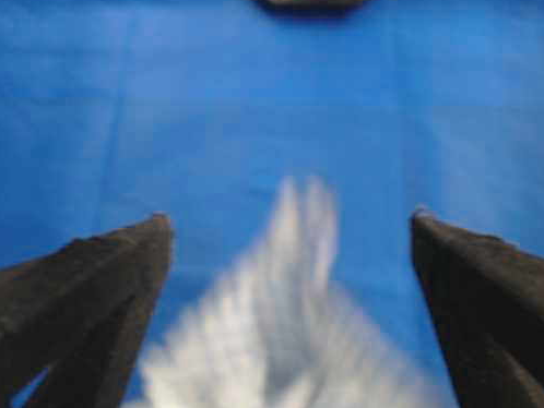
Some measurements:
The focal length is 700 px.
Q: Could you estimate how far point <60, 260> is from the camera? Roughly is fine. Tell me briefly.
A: Approximately 5 inches.
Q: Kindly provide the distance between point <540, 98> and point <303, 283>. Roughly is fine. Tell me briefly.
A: Approximately 12 inches.
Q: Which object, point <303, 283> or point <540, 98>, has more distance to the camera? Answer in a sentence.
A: Point <540, 98> is the farther one.
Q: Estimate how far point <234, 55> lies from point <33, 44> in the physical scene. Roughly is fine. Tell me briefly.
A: Approximately 8 inches.
